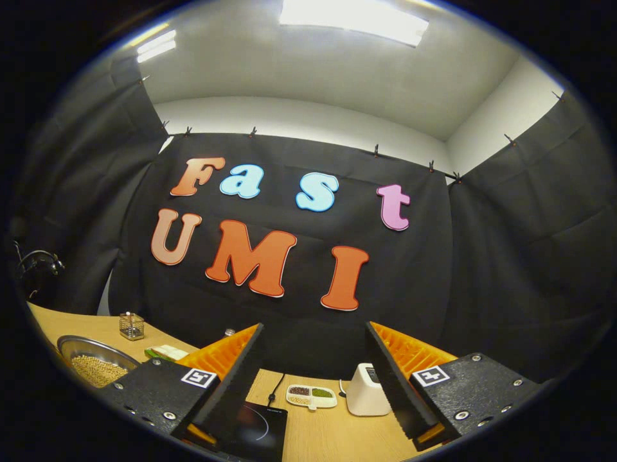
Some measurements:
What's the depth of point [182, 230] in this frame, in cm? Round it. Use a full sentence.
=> Seen from the camera, point [182, 230] lies at a depth of 78 centimetres.
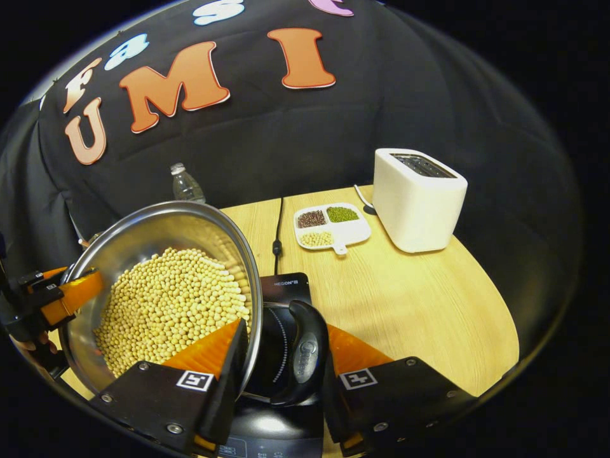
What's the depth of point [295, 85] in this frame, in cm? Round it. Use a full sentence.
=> Seen from the camera, point [295, 85] lies at a depth of 47 centimetres.
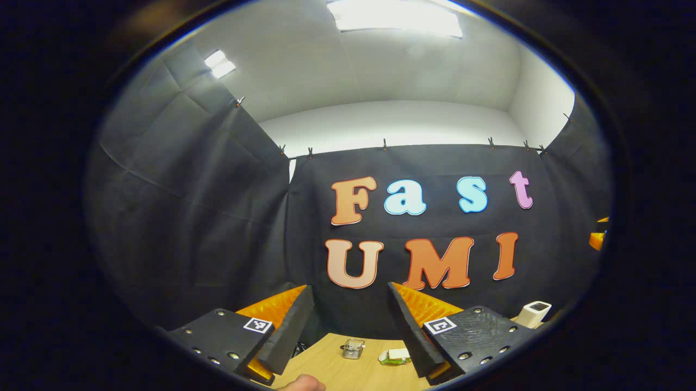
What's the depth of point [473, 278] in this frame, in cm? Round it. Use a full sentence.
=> Seen from the camera, point [473, 278] lies at a depth of 63 centimetres.
